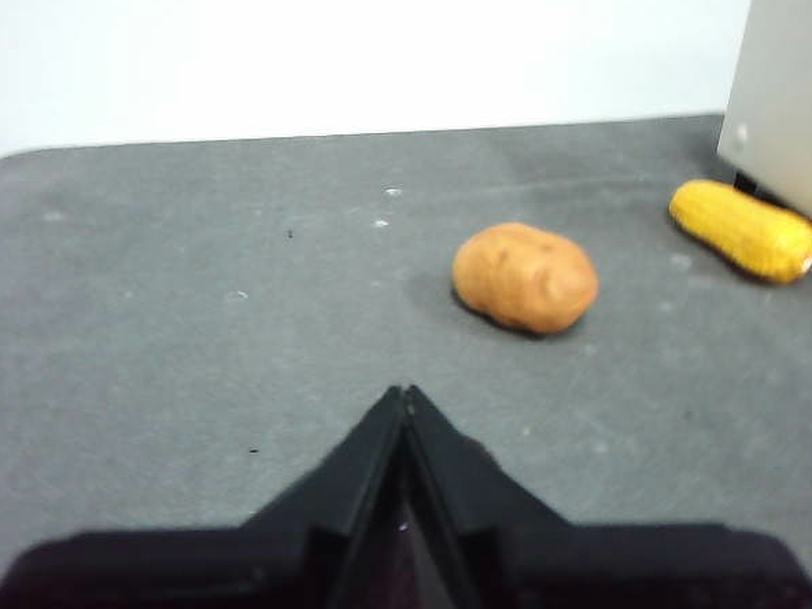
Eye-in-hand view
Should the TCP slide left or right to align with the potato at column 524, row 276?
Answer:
right
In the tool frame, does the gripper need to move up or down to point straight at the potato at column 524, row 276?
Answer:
down
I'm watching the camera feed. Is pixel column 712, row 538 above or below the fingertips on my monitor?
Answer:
below
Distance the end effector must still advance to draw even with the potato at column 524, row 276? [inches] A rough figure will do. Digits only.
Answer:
9
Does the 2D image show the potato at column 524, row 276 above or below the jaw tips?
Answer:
above
